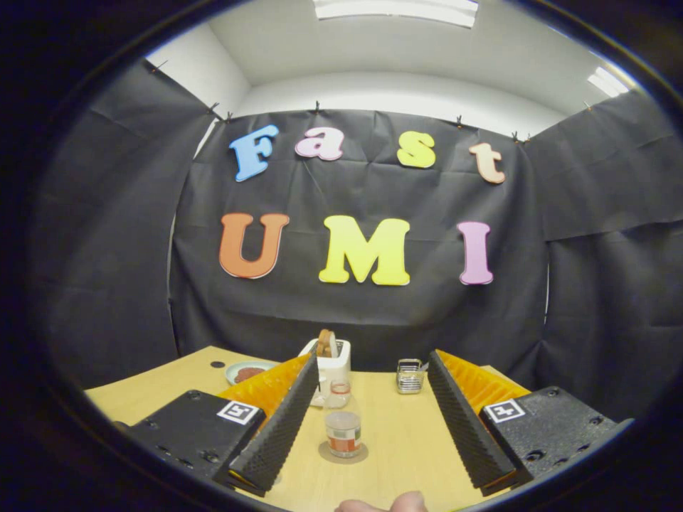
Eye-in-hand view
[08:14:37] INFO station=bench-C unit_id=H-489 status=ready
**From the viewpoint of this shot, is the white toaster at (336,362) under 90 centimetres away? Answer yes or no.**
Yes.

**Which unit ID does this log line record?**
H-489

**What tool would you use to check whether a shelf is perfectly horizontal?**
A spirit level

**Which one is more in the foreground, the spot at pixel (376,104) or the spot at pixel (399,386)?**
The spot at pixel (399,386).

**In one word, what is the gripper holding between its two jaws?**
Nothing

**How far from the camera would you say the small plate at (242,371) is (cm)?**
Approx. 62.3 centimetres.

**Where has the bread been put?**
In the white toaster

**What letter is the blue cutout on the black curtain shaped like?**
The letter F

